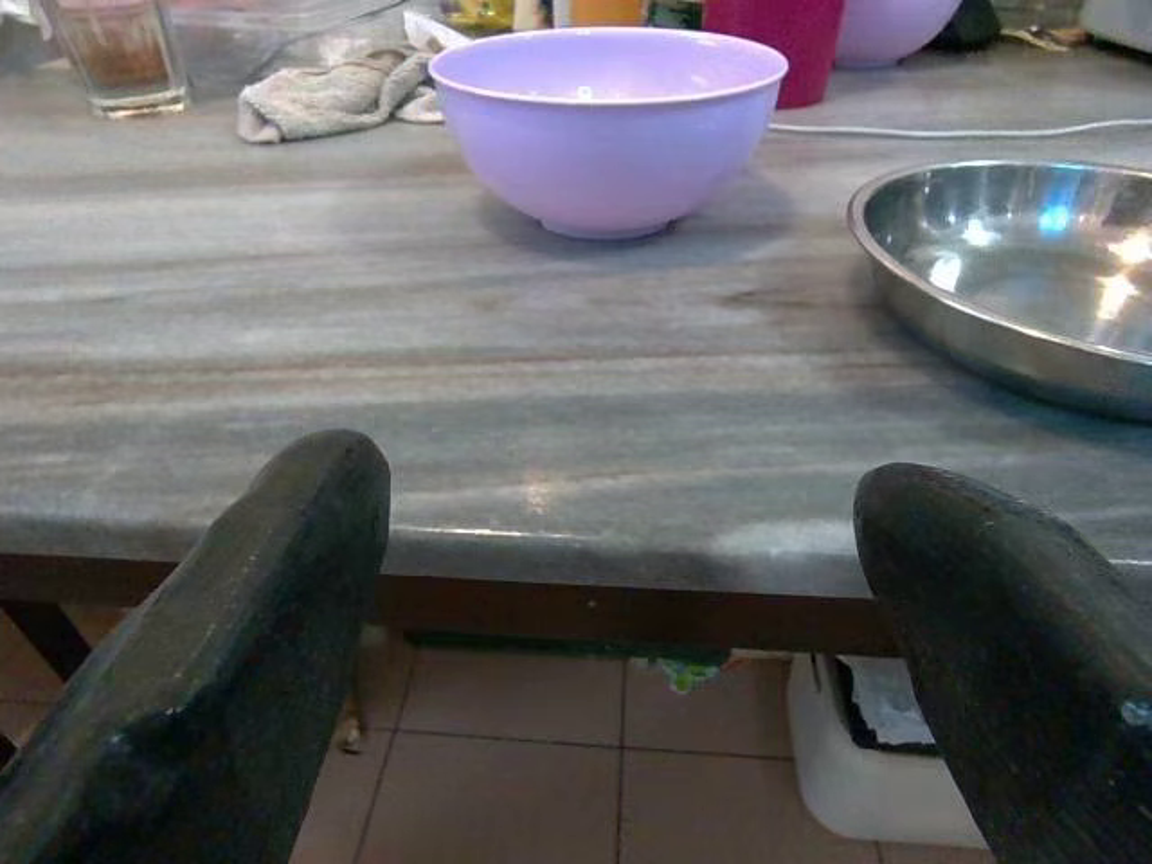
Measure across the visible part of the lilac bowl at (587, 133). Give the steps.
Real size: about 11.5 cm
Edge pixels: (452, 133), (764, 133)
Size in pixels = 764 - 452 = 312 px
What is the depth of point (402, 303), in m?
0.260
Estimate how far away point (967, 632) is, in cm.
7.4
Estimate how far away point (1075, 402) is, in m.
0.191
